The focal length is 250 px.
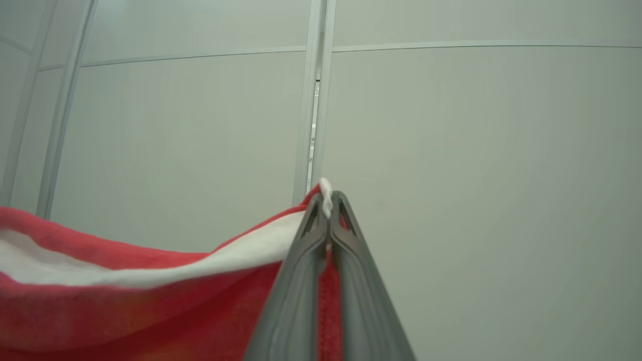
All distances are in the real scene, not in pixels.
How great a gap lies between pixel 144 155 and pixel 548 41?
1.298 metres

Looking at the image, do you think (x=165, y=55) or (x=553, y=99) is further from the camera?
(x=165, y=55)

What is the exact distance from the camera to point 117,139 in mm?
886

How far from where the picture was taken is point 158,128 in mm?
856

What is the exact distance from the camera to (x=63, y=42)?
995 millimetres

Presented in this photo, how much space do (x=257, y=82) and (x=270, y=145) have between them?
0.219 meters

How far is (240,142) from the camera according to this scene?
2.589ft

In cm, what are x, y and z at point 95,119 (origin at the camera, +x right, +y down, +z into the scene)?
(-85.7, -23.3, 92.0)

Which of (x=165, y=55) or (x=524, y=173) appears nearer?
(x=524, y=173)

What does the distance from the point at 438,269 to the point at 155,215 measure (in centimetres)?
86.8

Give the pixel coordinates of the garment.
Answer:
(151, 290)

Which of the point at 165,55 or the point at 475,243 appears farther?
the point at 165,55

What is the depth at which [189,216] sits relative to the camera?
0.784m

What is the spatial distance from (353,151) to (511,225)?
44.7 centimetres

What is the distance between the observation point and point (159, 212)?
80.6 centimetres

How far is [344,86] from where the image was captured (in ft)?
2.483

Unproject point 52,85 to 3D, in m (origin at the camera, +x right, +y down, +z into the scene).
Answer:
(-1.106, -0.391, 0.972)

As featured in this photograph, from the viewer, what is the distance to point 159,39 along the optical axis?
0.912 meters
